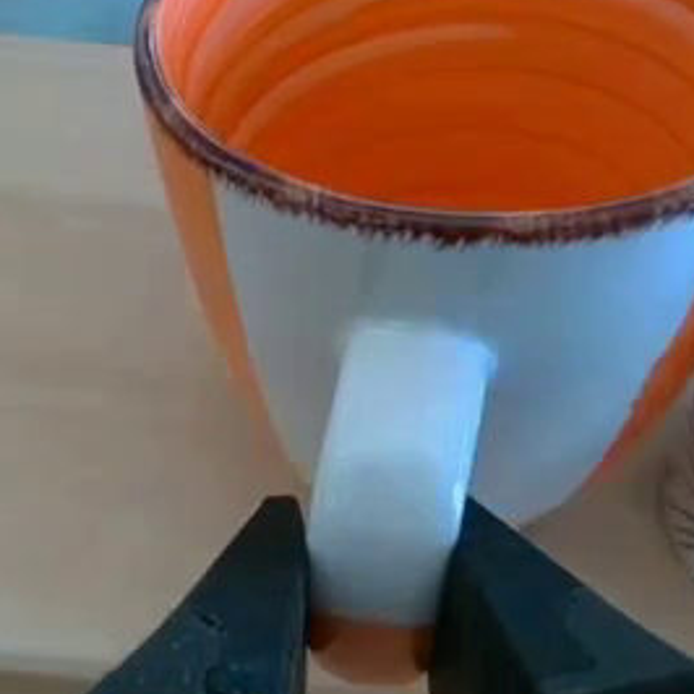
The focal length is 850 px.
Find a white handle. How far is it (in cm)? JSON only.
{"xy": [392, 470], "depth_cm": 9.0}
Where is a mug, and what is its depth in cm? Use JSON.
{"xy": [491, 113], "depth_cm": 14.8}
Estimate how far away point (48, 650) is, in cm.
16.2
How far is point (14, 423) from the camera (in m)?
0.19
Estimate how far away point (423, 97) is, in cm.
14.8
